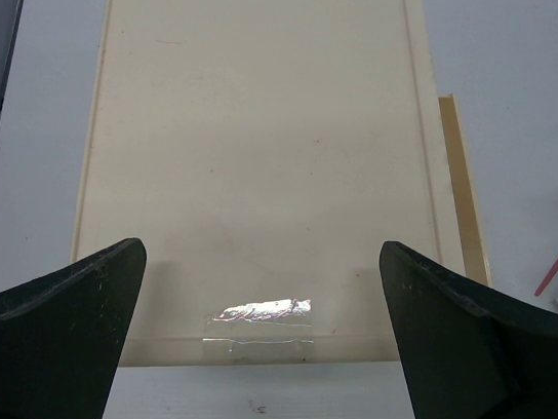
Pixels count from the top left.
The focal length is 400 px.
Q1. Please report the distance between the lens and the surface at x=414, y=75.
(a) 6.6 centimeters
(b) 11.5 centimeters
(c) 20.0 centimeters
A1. c

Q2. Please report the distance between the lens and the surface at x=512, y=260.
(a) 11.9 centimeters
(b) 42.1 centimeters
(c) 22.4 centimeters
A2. b

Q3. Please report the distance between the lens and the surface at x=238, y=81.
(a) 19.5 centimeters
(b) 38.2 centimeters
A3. a

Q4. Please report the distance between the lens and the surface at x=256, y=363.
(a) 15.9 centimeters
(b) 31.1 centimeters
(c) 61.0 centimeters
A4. a

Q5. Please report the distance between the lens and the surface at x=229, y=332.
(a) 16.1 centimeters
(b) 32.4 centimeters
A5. a

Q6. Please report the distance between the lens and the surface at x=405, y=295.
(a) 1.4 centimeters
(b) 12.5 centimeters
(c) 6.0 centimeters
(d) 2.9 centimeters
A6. b

